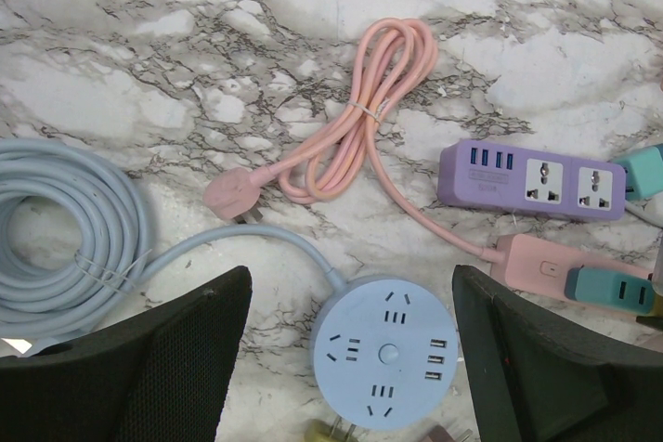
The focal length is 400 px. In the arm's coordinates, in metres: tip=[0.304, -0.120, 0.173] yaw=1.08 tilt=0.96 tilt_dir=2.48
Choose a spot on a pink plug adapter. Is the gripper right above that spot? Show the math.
Pink plug adapter: at (539, 263)
Spot straight below the gripper: (310, 262)
Error right in the picture ~ 0.179 m
Error up in the picture ~ -0.002 m
Picture right, in the arm's axes = (cos(yaw), sin(yaw)) = (cos(1.08), sin(1.08)) = (0.471, 0.882)
Picture up, in the arm's axes = (-sin(yaw), cos(yaw)) = (-0.882, 0.471)
Move = error right * picture right + error up * picture up = 0.179 * (0.471, 0.882) + (-0.002) * (-0.882, 0.471) = (0.086, 0.157) m
New position = tip + move = (0.304, -0.120) + (0.086, 0.157) = (0.390, 0.037) m
Length of the move = sqrt(0.086**2 + 0.157**2) = 0.179 m
Lined up (within 0.02 m)? 0.179 >= 0.02, so no
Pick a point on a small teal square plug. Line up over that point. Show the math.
Small teal square plug: at (647, 163)
Spot straight below the gripper: (310, 262)
Error right in the picture ~ 0.292 m
Error up in the picture ~ 0.084 m
Picture right, in the arm's axes = (cos(yaw), sin(yaw)) = (cos(1.08), sin(1.08)) = (0.471, 0.882)
Picture up, in the arm's axes = (-sin(yaw), cos(yaw)) = (-0.882, 0.471)
Move = error right * picture right + error up * picture up = 0.292 * (0.471, 0.882) + 0.084 * (-0.882, 0.471) = (0.063, 0.297) m
New position = tip + move = (0.304, -0.120) + (0.063, 0.297) = (0.367, 0.177) m
Length of the move = sqrt(0.063**2 + 0.297**2) = 0.304 m
Lined up to begin with (within 0.02 m)? 0.304 >= 0.02, so no
